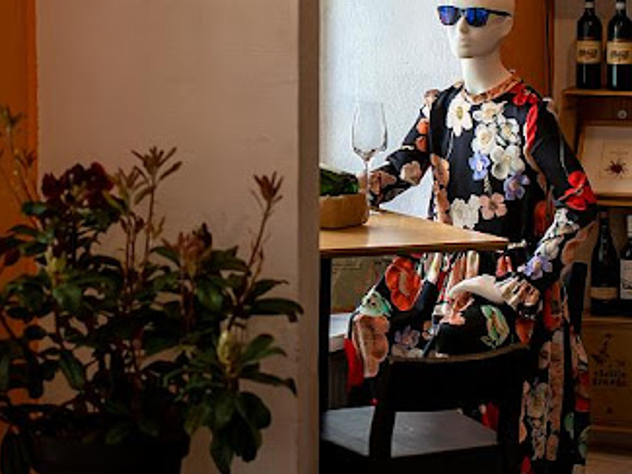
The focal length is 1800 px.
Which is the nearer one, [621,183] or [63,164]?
[63,164]

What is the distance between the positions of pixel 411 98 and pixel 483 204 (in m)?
0.96

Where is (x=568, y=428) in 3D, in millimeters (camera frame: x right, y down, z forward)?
(650, 493, 4760)

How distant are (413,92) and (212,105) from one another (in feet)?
6.51

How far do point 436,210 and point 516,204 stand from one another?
248 millimetres

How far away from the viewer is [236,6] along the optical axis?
141 inches

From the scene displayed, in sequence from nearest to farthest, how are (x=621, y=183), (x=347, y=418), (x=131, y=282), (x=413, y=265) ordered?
(x=131, y=282), (x=347, y=418), (x=413, y=265), (x=621, y=183)

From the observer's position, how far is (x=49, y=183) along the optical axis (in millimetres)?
3160

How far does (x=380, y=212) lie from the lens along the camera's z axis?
4.49 m

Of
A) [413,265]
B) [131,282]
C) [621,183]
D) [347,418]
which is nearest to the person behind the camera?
[131,282]

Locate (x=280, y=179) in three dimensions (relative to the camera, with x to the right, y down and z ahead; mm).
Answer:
(-68, -112, 3537)

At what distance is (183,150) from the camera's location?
11.9 ft

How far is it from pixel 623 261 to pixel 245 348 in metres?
2.78

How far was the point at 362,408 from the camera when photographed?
4041mm

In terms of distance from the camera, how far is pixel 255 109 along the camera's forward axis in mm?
3575

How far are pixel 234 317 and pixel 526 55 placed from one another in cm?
271

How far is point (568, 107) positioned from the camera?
5.85 m

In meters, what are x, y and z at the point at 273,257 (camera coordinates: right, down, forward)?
(-0.08, 0.04, 3.59)

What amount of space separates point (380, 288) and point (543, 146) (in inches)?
22.0

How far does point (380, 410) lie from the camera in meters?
3.56

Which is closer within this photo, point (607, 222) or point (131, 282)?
point (131, 282)

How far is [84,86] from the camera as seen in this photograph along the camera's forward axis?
12.0 feet
